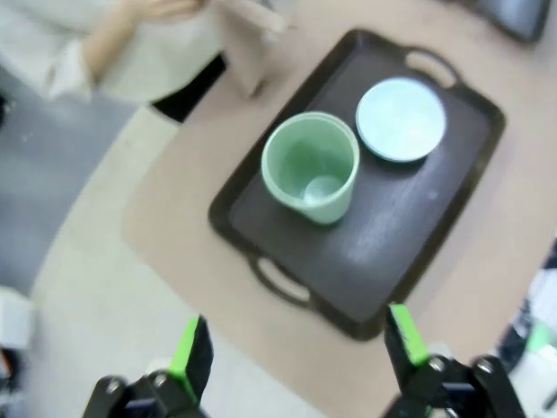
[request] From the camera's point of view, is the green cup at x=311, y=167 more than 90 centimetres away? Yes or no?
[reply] no
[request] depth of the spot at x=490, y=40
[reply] approx. 43.3 centimetres
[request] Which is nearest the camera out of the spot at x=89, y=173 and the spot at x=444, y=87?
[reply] the spot at x=444, y=87
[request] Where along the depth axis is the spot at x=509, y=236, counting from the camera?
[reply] approx. 37.7 centimetres
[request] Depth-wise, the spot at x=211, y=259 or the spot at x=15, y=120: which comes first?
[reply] the spot at x=211, y=259
